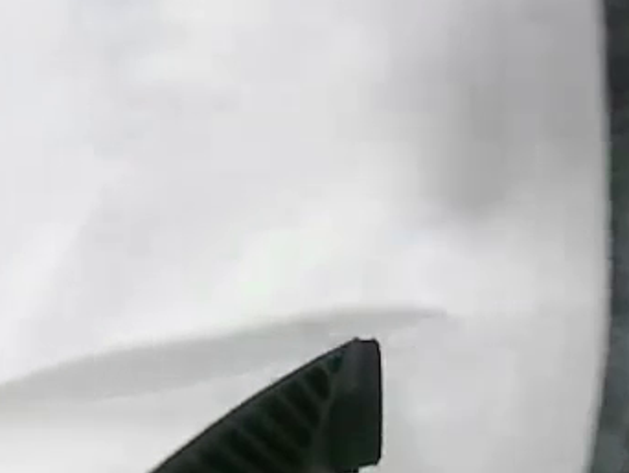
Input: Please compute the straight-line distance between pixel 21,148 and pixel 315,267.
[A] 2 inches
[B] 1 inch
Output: A
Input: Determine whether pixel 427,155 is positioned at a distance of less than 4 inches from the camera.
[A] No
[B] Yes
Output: A
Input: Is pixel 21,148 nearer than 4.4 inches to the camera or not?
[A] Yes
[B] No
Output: B
